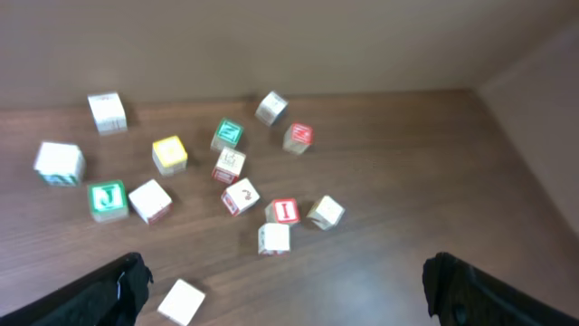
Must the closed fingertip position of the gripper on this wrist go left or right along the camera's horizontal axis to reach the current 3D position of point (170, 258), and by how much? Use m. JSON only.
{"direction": "left", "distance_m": 0.131}

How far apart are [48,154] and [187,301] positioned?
20.4 cm

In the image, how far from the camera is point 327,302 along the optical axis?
36.7cm

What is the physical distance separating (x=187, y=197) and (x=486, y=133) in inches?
28.71

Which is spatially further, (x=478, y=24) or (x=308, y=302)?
(x=478, y=24)

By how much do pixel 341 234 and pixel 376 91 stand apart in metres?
0.332

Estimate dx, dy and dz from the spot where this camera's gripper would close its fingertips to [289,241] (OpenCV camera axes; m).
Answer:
(0.001, 0.068, 0.291)

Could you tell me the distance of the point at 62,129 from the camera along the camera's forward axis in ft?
1.115

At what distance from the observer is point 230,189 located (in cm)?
35.3

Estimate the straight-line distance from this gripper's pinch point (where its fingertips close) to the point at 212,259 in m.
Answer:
0.270

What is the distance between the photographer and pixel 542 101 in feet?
2.248

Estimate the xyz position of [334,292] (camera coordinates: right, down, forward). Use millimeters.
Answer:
(57, 166, 377)

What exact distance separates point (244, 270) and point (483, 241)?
452mm

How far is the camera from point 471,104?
2.527 ft

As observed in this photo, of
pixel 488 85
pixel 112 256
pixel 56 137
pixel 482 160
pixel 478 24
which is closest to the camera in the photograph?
pixel 112 256

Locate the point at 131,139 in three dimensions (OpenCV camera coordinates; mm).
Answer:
(-199, -30, 366)

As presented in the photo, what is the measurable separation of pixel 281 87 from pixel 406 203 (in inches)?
11.36

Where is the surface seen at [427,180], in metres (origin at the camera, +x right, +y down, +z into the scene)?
(0.260, 0.032, 0.554)

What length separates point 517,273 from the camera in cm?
53.0

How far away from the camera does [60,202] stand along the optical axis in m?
0.305

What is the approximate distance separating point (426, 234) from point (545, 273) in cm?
28.9

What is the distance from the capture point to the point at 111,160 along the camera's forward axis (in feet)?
1.132

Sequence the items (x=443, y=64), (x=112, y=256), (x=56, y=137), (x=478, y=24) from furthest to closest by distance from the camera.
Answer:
(x=443, y=64) > (x=478, y=24) > (x=56, y=137) > (x=112, y=256)

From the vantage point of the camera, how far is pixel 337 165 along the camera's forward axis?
48.3 cm

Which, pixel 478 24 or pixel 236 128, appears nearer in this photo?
pixel 236 128

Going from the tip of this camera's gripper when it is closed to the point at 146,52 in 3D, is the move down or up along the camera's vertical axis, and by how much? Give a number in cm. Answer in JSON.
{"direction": "up", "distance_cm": 15.6}

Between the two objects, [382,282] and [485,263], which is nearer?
[382,282]
